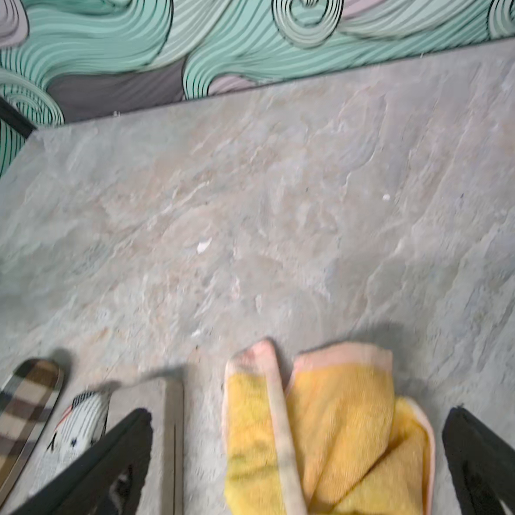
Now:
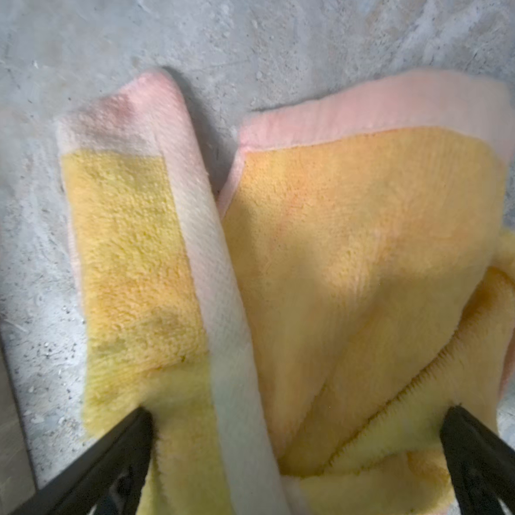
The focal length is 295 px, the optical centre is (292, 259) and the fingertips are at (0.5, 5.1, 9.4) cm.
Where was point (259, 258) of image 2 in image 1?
[300, 415]
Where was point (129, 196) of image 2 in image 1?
[251, 391]
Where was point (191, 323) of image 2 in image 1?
[270, 446]
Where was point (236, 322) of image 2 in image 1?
[288, 445]
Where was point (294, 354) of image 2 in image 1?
[311, 460]
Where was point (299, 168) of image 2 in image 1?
[315, 377]
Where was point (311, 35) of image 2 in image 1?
[322, 319]
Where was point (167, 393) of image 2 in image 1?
[260, 474]
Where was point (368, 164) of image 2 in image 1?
[336, 375]
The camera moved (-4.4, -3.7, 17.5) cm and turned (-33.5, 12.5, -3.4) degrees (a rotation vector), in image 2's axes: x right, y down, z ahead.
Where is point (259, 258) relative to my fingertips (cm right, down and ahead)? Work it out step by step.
Same point in image 1: (300, 415)
Lens distortion: small, but non-square pixels can throw off triangulation
Depth ≈ 11.2 cm
Right of the camera = (x − centre x) × depth / focal length = (259 − 292) × 11.2 / 295 = -1.3 cm
Down from the camera = (y − centre y) × depth / focal length = (258 − 259) × 11.2 / 295 = 0.0 cm
Offset = (right, down, depth) − fingertips = (-1.3, 0.0, 11.2) − (0.5, 5.1, 9.4) = (-1.8, -5.1, 1.8) cm
Between the fingers? no
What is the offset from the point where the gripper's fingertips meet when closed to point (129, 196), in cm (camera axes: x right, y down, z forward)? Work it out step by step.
Same point in image 1: (251, 391)
Lens distortion: small
With the camera's turn undone = (251, 391) rotated by (33.5, -12.5, 3.4) degrees = (184, 207)
Disparity in x = 184 − 129 = 55 px
Pixels from centre = 184 − 292 = -108 px
Depth = (focal length × move right − pixels from centre × move ahead) / disparity = (295 × (-4.4) − (-108) × 17.5) / 55 = (-1298 − (-1890)) / 55 = 592 / 55 = 10.8 cm
Right of the camera ≈ -6.0 cm
Down from the camera ≈ -2.1 cm
Offset = (right, down, depth) − fingertips = (-6.0, -2.1, 10.8) − (0.5, 5.1, 9.4) = (-6.5, -7.2, 1.4) cm
Between the fingers? no
